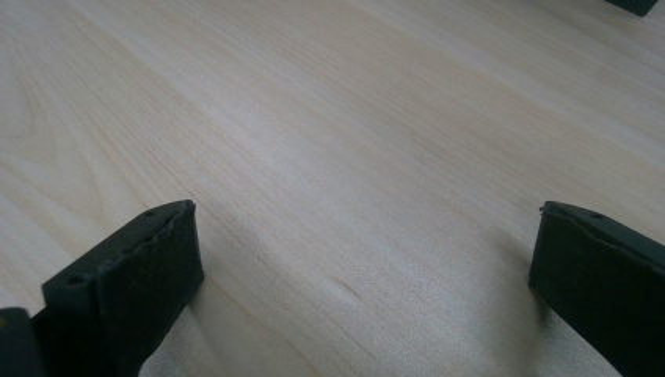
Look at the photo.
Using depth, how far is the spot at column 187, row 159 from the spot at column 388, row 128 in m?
Just about 0.070 m.
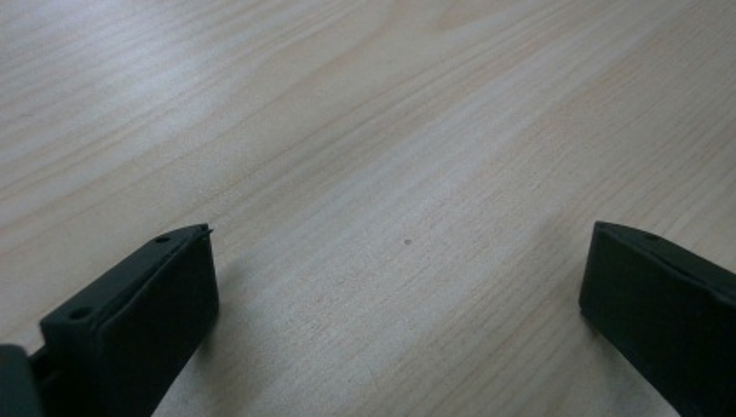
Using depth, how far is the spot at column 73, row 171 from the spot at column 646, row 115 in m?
Just about 0.189 m.
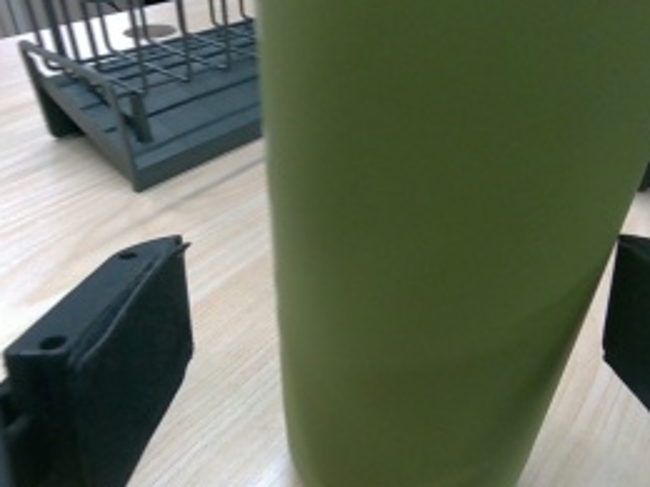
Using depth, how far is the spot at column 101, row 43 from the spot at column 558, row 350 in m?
Just about 0.511 m.
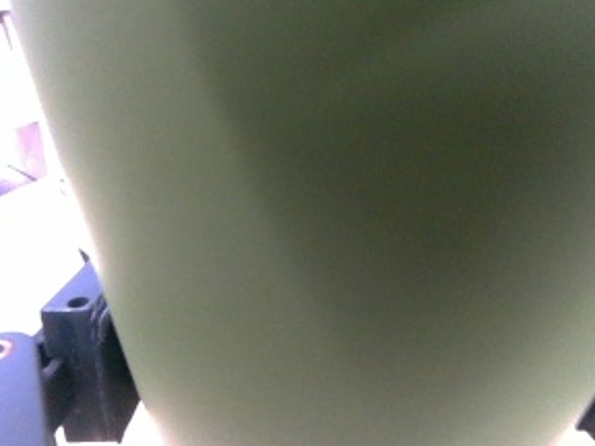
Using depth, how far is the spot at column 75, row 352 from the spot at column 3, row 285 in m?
Just about 0.335 m.
